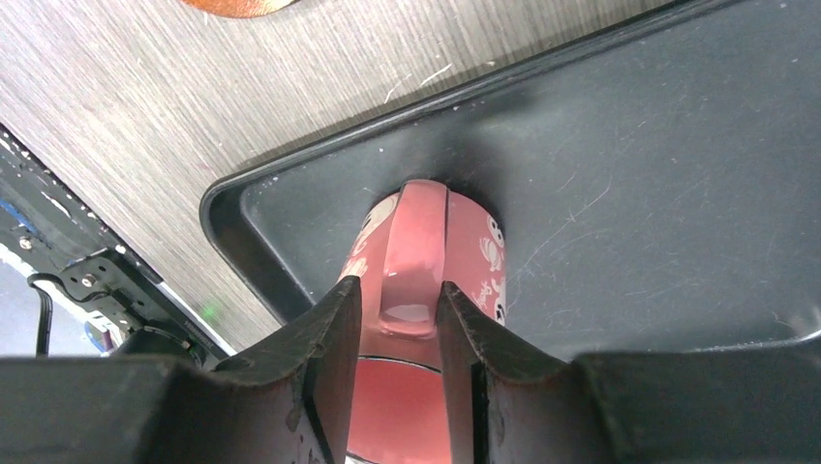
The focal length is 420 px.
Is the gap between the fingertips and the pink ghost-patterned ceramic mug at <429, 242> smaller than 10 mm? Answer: no
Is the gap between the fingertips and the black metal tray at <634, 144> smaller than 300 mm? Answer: yes
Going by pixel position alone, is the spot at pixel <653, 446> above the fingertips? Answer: no
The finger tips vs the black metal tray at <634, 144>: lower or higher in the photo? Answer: lower
